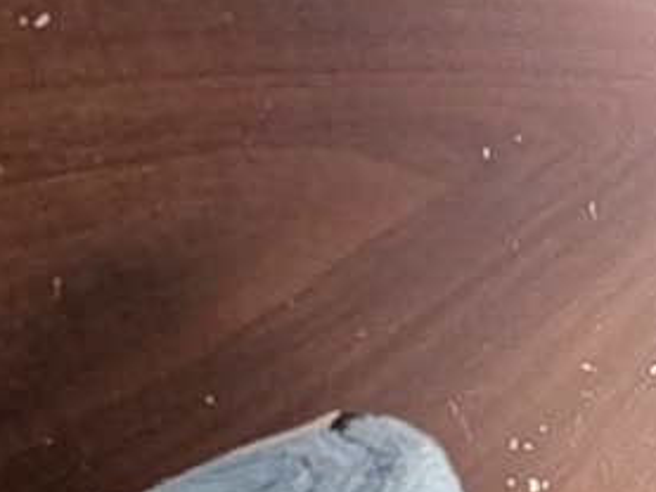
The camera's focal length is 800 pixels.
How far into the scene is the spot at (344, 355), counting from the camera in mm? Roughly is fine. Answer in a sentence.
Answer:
In this image, the depth of the spot at (344, 355) is roughly 161 mm.
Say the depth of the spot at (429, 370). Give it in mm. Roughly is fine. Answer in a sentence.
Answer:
From the viewpoint of this photo, the spot at (429, 370) is 180 mm away.
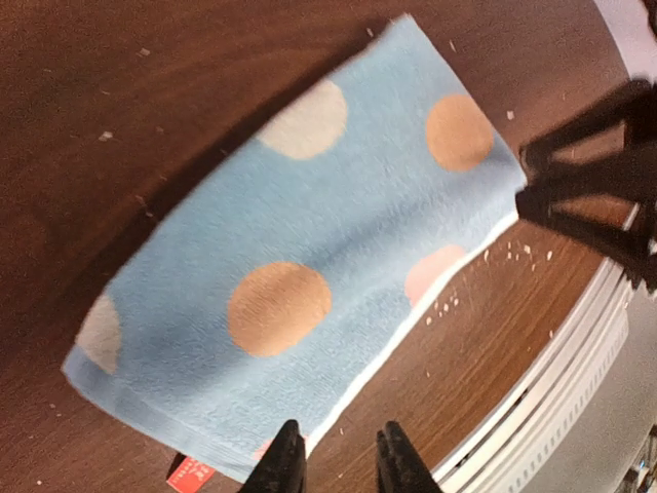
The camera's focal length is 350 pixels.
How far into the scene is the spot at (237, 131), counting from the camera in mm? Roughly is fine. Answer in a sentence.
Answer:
In this image, the depth of the spot at (237, 131) is roughly 156 mm.
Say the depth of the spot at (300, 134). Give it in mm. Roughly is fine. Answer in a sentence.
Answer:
From the viewpoint of this photo, the spot at (300, 134) is 147 mm away.
